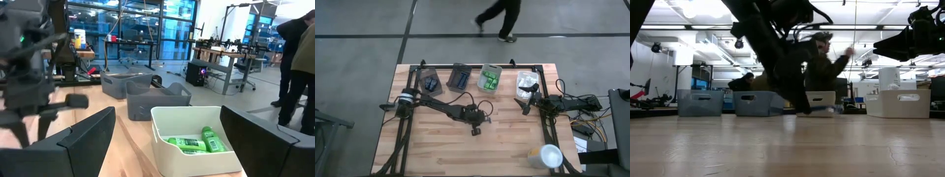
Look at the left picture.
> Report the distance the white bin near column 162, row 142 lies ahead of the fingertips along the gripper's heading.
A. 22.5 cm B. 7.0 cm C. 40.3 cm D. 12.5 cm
D
